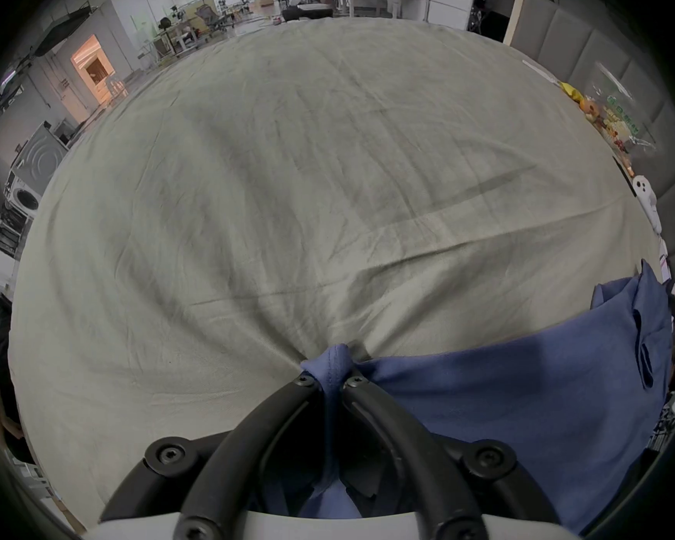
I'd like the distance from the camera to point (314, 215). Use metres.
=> Around 0.117 m
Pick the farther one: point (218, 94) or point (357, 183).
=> Point (218, 94)
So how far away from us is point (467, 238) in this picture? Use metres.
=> Around 0.112 m
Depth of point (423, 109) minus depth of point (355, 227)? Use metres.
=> Around 0.038 m
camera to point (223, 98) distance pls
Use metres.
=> Around 0.173 m
